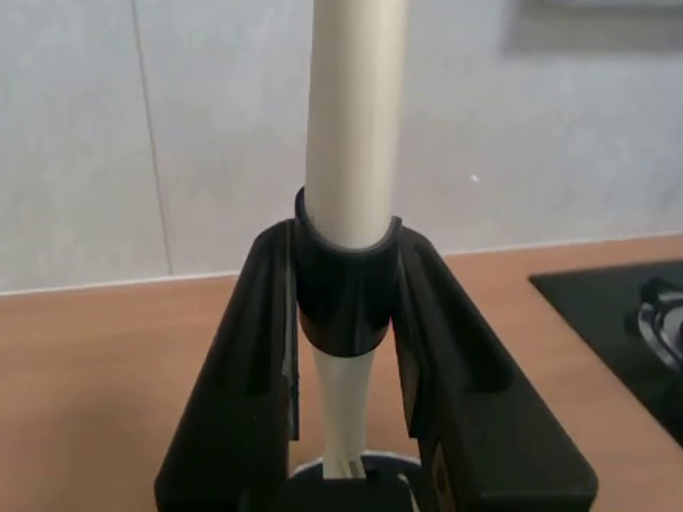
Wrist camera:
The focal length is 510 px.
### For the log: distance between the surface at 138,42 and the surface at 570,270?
My estimate is 60.8 centimetres.

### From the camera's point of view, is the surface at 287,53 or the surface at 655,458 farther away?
My answer is the surface at 287,53.

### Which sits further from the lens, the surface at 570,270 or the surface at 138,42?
The surface at 570,270 is farther.

